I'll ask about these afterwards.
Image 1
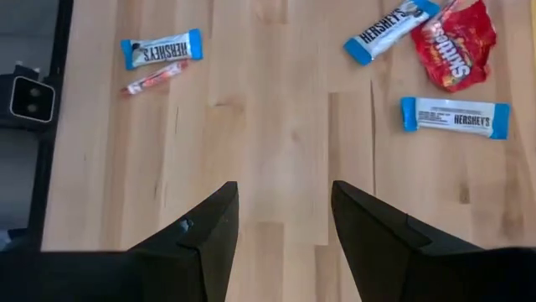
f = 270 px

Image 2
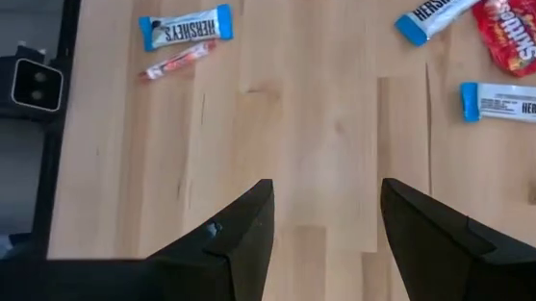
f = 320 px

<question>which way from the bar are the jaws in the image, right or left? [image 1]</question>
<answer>left</answer>
